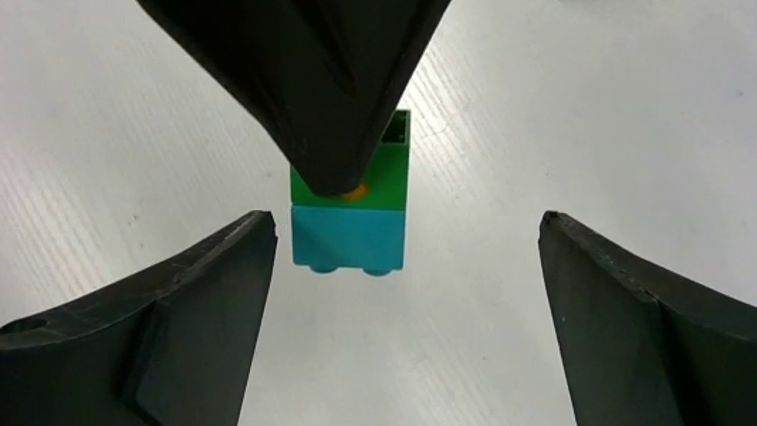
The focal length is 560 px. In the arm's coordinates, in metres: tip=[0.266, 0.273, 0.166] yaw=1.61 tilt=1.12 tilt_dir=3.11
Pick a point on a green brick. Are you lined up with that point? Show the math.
Green brick: at (388, 169)
Going straight down, the gripper lands at: (402, 225)
Error right in the picture: about -0.004 m
Error up in the picture: about 0.014 m
Picture right, in the arm's axes = (cos(yaw), sin(yaw)) = (cos(1.61), sin(1.61)) = (-0.039, 0.999)
Picture up, in the arm's axes = (-sin(yaw), cos(yaw)) = (-0.999, -0.039)
Move = error right * picture right + error up * picture up = -0.004 * (-0.039, 0.999) + 0.014 * (-0.999, -0.039) = (-0.014, -0.005) m
Target = tip + move = (0.266, 0.273) + (-0.014, -0.005) = (0.252, 0.268) m
Distance to move = sqrt((-0.014)^2 + (-0.005)^2) = 0.015 m
Lined up (within 0.02 m)? 0.015 < 0.02, so yes
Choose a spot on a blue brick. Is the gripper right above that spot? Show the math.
Blue brick: at (334, 239)
Going straight down, the gripper lands at: (402, 225)
Error right in the picture: about -0.018 m
Error up in the picture: about -0.003 m
Picture right, in the arm's axes = (cos(yaw), sin(yaw)) = (cos(1.61), sin(1.61)) = (-0.039, 0.999)
Picture up, in the arm's axes = (-sin(yaw), cos(yaw)) = (-0.999, -0.039)
Move = error right * picture right + error up * picture up = -0.018 * (-0.039, 0.999) + (-0.003) * (-0.999, -0.039) = (0.004, -0.018) m
Target = tip + move = (0.266, 0.273) + (0.004, -0.018) = (0.270, 0.255) m
Distance to move = sqrt(0.004^2 + (-0.018)^2) = 0.018 m
Lined up (within 0.02 m)? 0.018 < 0.02, so yes
